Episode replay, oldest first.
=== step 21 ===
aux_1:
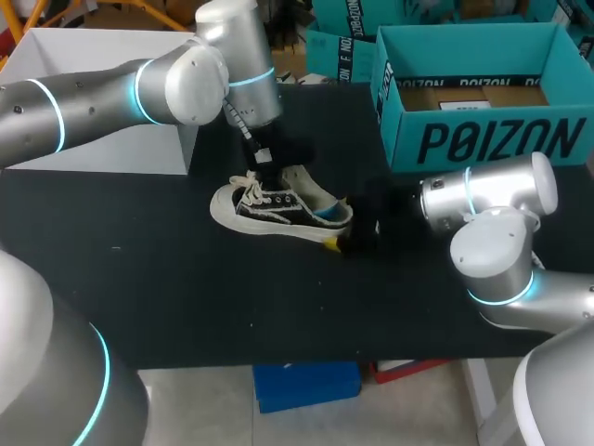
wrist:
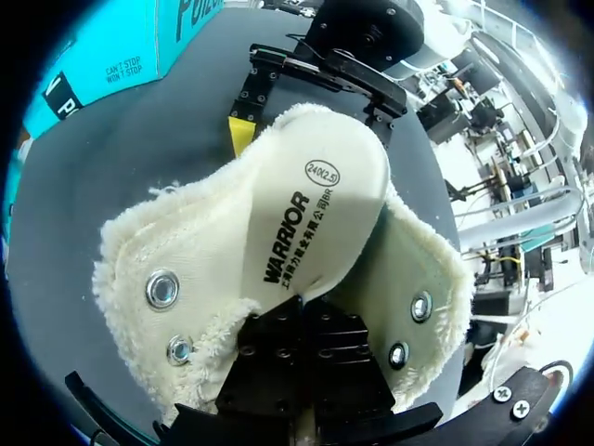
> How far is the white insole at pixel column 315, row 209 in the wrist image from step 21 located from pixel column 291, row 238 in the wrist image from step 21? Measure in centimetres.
Somewhere around 2.0 centimeters.
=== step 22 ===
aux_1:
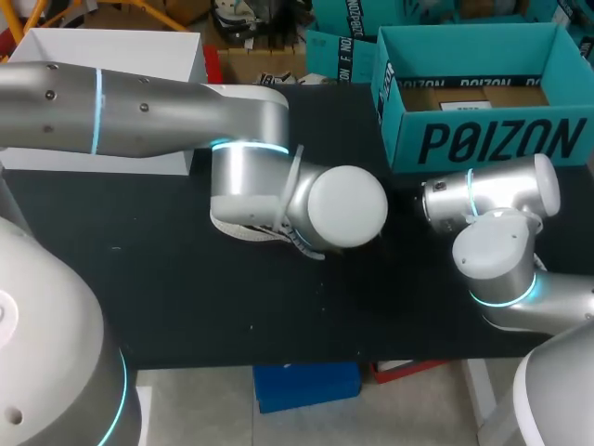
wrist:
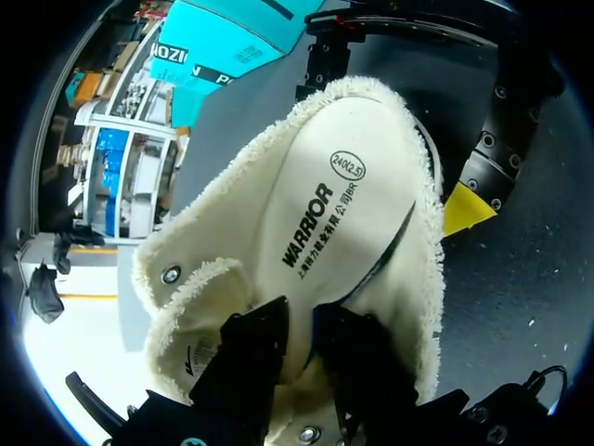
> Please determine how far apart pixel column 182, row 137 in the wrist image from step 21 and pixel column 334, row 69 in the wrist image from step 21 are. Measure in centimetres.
About 13.1 centimeters, straight-line.
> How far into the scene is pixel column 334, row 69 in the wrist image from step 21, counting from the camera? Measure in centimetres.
About 11.5 centimeters from the camera.
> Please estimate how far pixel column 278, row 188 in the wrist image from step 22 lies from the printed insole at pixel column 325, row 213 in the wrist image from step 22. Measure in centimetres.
Around 2.9 centimeters.
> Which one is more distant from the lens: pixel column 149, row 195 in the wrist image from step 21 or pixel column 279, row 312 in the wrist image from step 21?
Farther: pixel column 149, row 195 in the wrist image from step 21
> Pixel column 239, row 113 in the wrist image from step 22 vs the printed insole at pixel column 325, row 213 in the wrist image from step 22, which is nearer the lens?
I'd say the printed insole at pixel column 325, row 213 in the wrist image from step 22.
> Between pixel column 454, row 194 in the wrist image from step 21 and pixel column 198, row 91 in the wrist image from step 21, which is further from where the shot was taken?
Pixel column 454, row 194 in the wrist image from step 21 is more distant.
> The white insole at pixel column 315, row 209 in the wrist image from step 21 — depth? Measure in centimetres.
The camera is 9.7 centimeters from the white insole at pixel column 315, row 209 in the wrist image from step 21.
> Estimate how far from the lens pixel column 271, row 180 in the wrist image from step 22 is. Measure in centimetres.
It's about 9.7 centimeters away.
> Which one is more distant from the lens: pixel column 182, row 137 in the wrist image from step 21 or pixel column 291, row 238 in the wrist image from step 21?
Looks like pixel column 182, row 137 in the wrist image from step 21.
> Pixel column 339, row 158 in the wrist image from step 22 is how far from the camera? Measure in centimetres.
7.7 centimeters, roughly.
